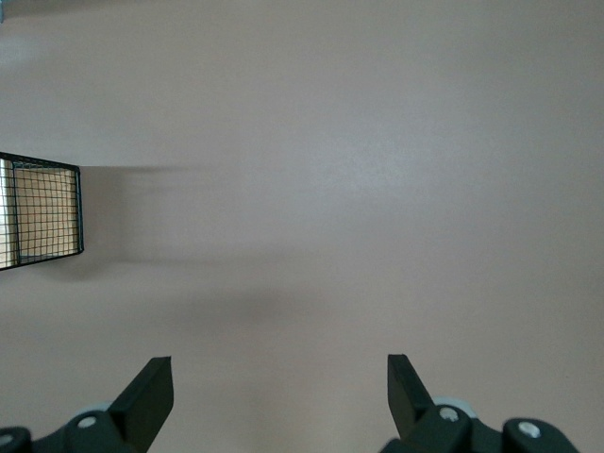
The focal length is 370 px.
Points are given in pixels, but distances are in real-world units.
Input: Estimate the distance that separates pixel [217, 346] and pixel [578, 257]. Reply in plain English.
Output: The estimated distance from pixel [578, 257] to pixel [217, 346] is 663 mm.
Input: how far away is pixel [290, 149] from the camera in this shot
Reply in plain English.
Output: From the lens, pixel [290, 149] is about 638 mm away.
Input: Depth reading at pixel [246, 37]? Reply in plain English.
Output: Measured from the camera, pixel [246, 37] is 627 mm away.
Input: Tell me the distance between the camera and pixel [256, 46]. Reply in plain English.
Output: Pixel [256, 46] sits 628 mm from the camera.
